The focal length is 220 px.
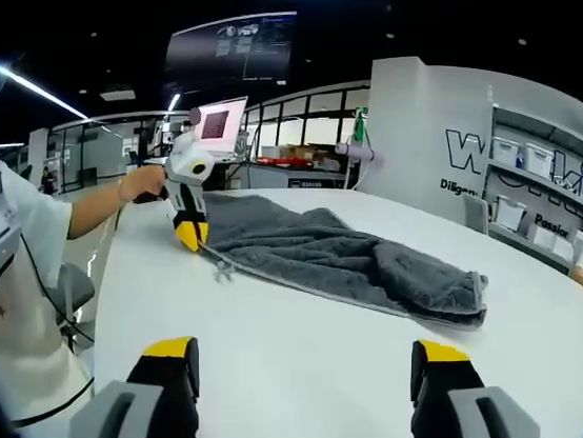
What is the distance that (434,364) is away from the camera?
0.063 meters

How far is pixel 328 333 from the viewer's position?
19.8cm

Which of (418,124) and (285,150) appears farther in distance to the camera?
(285,150)

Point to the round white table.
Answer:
(316, 385)

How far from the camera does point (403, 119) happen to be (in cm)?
236.2

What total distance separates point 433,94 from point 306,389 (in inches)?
120.57

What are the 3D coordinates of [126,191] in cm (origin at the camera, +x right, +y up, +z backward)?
(-31.2, 5.9, -33.4)

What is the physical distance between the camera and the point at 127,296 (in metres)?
0.201

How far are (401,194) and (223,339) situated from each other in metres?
2.799

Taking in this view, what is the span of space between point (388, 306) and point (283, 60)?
2.698 ft

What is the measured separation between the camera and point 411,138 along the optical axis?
7.673 ft

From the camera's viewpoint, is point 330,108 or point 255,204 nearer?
point 255,204

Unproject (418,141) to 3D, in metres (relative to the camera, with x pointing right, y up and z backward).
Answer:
(1.529, 0.985, -2.290)

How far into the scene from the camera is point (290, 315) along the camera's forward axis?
221 mm

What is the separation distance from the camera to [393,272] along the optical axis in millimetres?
263

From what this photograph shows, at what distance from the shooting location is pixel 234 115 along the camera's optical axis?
76.9cm

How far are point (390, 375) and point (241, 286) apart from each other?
19.7 cm

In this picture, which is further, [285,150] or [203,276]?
[285,150]
